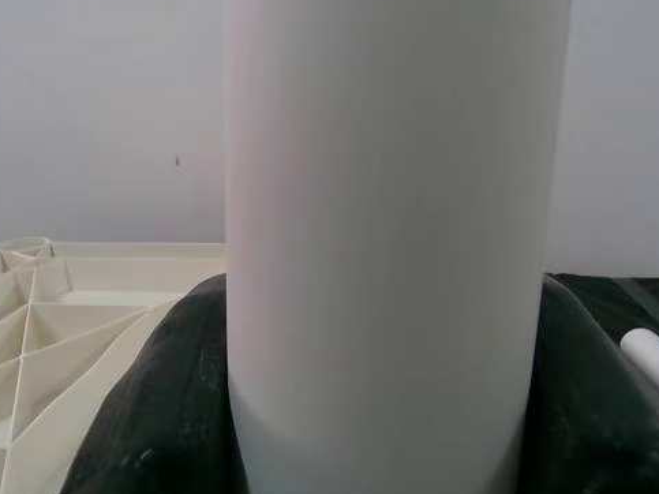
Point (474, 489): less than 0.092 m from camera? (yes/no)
Yes

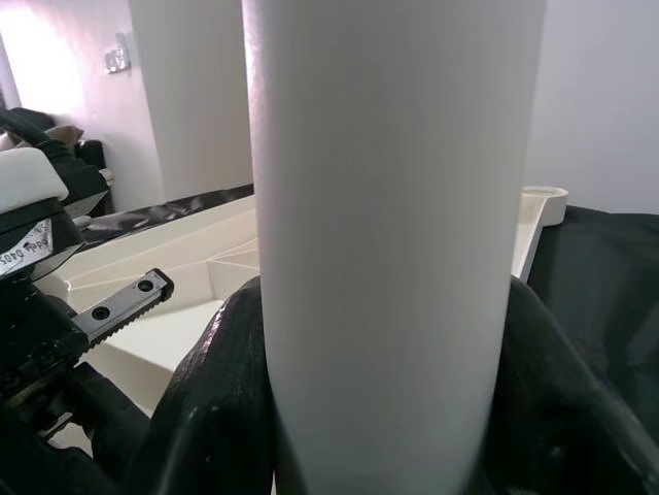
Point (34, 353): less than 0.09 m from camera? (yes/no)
No

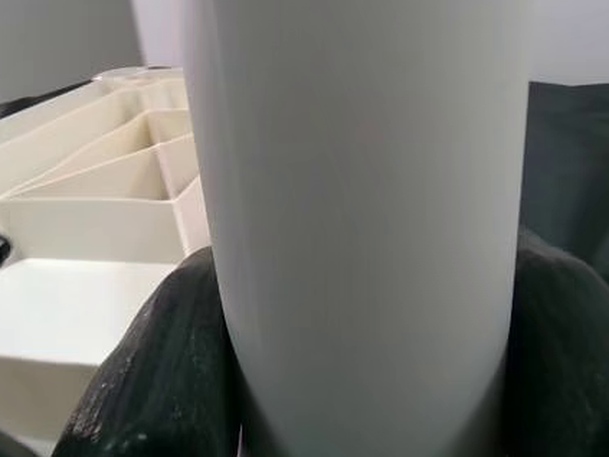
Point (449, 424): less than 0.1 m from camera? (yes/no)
Yes

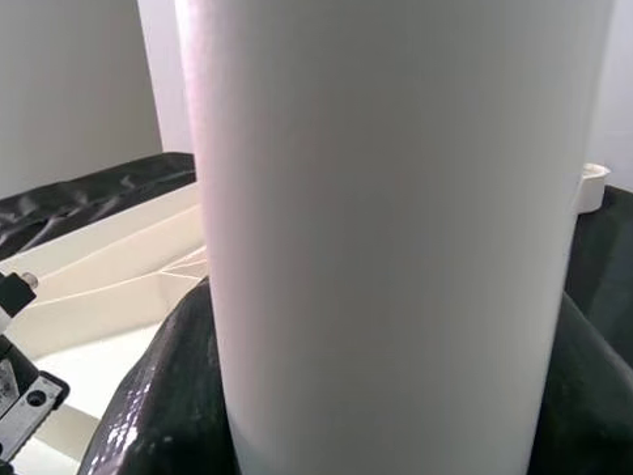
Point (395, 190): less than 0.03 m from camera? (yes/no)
No

